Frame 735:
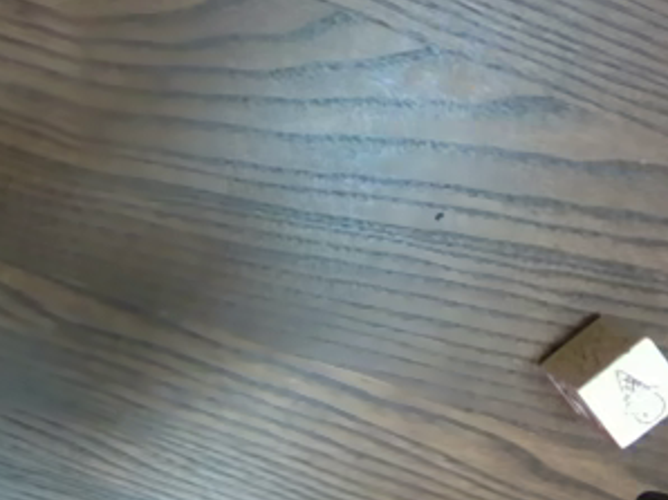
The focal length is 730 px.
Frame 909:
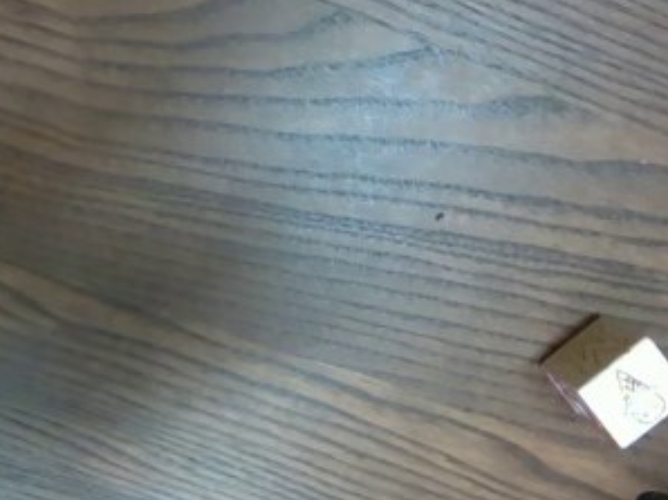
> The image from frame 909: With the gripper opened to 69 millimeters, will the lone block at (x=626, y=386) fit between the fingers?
yes
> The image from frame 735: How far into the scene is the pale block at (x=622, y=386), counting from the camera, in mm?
249 millimeters
